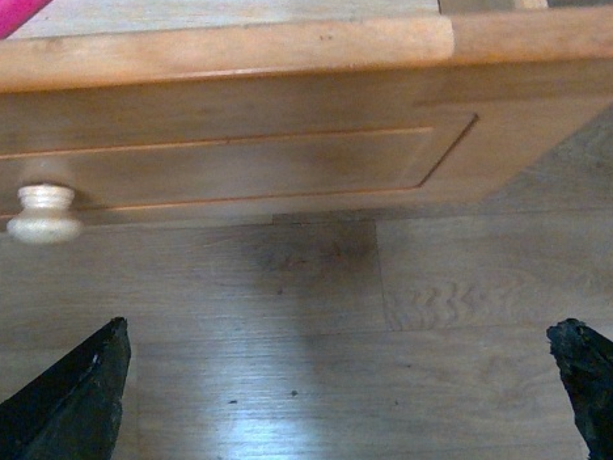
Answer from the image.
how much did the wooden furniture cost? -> i can't tell its price from a photo.
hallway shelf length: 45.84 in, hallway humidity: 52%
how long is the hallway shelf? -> the hallway shelf is 45.84 in long.
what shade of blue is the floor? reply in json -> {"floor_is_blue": false, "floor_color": "grayish brown"}
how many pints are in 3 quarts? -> 6 pints
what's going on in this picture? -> it's a view looking down at the front of a piece of wooden furniture with a round knob, above a wood-look floor, with dark gripper tips poking in at the lower corners.
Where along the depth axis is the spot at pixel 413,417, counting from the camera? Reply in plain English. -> Relative to the camera, the spot at pixel 413,417 sits at a depth of 0.495 metres.
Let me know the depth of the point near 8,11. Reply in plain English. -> The camera sees the point near 8,11 at a depth of 0.229 metres.
